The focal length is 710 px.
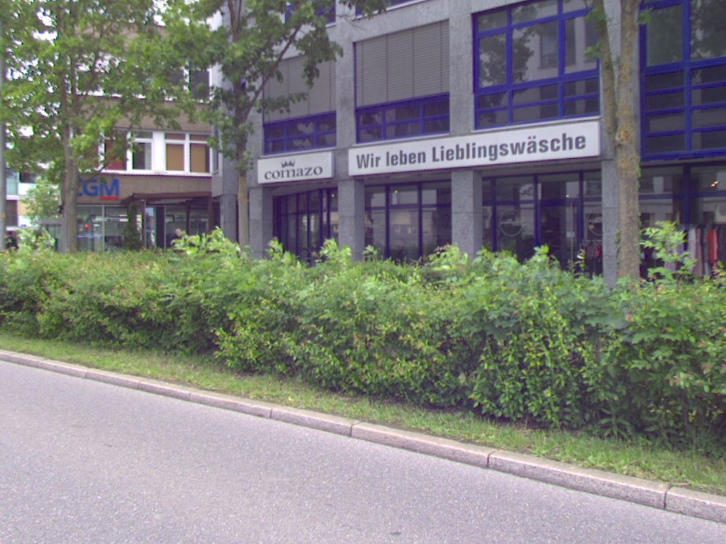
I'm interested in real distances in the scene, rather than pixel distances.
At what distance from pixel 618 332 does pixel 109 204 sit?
28931mm

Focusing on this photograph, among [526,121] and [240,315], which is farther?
[526,121]

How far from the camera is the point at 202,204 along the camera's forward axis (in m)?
32.4

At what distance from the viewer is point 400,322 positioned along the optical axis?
6.17 m

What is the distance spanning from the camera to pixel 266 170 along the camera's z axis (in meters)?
21.4

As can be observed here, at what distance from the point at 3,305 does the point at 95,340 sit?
8.44 ft

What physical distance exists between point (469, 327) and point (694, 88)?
11213mm

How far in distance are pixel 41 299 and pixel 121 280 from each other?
5.40ft

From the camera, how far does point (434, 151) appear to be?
17441 millimetres

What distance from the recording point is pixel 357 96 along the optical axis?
63.0 ft

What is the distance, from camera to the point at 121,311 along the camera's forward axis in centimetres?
936

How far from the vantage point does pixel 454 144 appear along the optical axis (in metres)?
17.0

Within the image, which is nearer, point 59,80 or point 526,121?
point 526,121

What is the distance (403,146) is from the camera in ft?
59.0

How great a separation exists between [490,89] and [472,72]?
64 centimetres

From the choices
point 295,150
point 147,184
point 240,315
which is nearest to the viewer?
point 240,315

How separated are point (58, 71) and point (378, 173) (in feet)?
31.3

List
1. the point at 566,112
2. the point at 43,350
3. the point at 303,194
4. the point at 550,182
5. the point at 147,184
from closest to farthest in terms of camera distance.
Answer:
the point at 43,350
the point at 566,112
the point at 550,182
the point at 303,194
the point at 147,184

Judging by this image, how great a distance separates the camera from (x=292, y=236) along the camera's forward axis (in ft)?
92.0

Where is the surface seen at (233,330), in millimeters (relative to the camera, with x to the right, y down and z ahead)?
(-1432, 626, 7900)

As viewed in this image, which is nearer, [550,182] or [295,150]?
[550,182]

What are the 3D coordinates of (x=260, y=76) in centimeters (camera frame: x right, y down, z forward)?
(-256, -474, 1747)

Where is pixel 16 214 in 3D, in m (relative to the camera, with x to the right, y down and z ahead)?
(-29.63, -4.83, 60.18)
